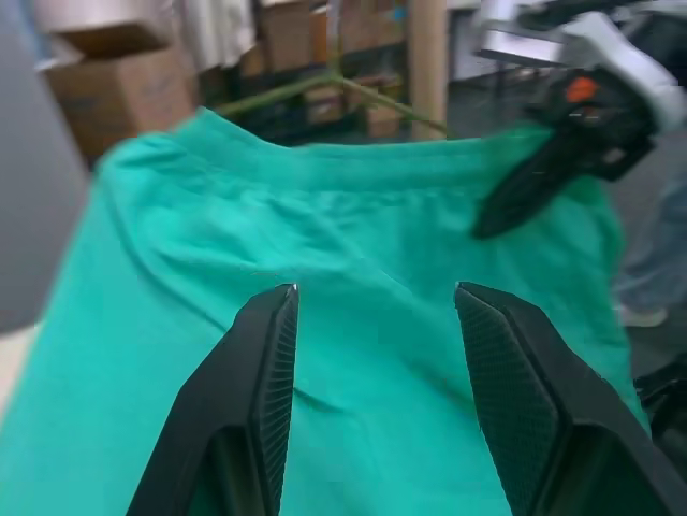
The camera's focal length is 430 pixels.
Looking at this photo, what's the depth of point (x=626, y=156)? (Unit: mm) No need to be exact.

222

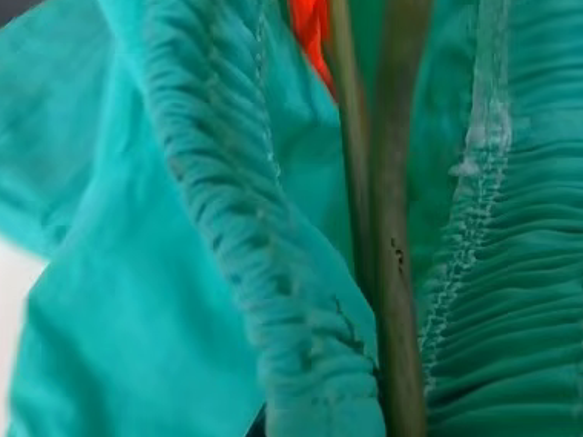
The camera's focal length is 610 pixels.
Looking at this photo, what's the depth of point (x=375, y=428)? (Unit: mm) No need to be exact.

63

